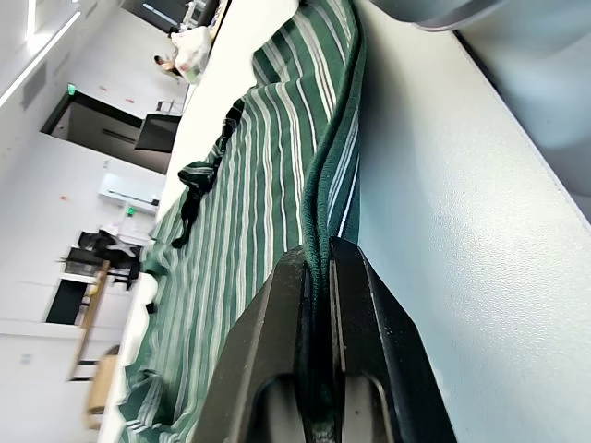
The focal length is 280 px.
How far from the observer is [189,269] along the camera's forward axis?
337 mm

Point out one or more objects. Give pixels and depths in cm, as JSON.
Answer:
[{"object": "hem", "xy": [319, 231], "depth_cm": 9.1}]

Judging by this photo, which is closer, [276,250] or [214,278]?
[276,250]

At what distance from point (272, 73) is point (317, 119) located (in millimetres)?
123

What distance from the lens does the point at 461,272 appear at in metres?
0.10

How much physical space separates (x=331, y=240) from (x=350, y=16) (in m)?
0.17

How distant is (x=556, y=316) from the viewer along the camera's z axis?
7.8 centimetres

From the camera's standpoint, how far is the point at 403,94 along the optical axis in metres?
0.14

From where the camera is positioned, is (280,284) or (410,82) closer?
(280,284)

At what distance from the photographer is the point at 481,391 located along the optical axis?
86 mm

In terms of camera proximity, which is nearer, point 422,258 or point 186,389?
point 422,258

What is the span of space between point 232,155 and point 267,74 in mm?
92

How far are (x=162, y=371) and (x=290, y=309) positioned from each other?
1.015ft

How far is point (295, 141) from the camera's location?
0.20m

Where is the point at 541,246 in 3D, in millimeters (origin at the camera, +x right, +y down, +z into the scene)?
(72, 3, 85)

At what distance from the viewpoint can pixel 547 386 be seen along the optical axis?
0.248ft

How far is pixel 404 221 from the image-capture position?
0.12 m

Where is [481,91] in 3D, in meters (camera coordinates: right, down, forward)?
(0.070, -0.058, 0.111)
